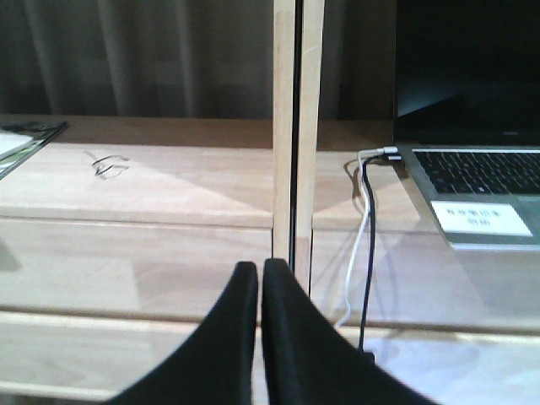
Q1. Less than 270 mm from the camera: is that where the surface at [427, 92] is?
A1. no

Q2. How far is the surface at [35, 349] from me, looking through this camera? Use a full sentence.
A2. The surface at [35, 349] has a depth from the camera of 576 mm.

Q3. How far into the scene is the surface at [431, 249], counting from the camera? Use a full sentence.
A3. The distance between the lens and the surface at [431, 249] is 445 mm.

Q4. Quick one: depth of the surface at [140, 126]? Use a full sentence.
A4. The camera's distance to the surface at [140, 126] comes out to 680 mm.

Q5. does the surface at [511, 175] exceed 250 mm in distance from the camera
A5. yes

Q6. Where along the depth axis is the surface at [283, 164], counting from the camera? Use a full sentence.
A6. Measured from the camera, the surface at [283, 164] is 414 mm away.

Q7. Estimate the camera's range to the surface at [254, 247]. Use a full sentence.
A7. The surface at [254, 247] lies at roughly 463 mm from the camera.

